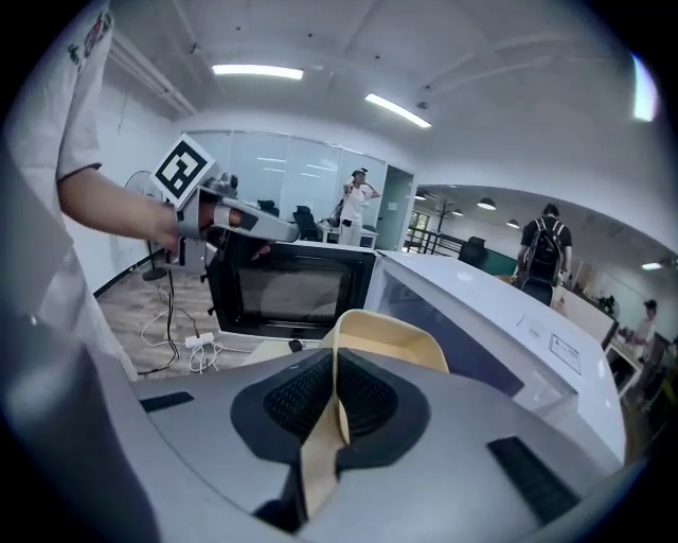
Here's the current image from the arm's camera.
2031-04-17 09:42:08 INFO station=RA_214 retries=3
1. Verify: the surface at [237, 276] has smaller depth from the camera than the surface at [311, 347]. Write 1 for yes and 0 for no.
1
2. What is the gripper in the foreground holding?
A pale yellow tray or container, by its edge
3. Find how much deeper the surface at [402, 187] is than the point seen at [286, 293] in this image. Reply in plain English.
About 362 cm further away.
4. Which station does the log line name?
The log line names station RA_214.
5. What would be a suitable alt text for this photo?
A gripper's view of an open white microwave in an office, with a person's arm at the left and people in the background.
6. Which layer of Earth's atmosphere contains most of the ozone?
The stratosphere
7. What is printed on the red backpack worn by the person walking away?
The backpack is black, not red.
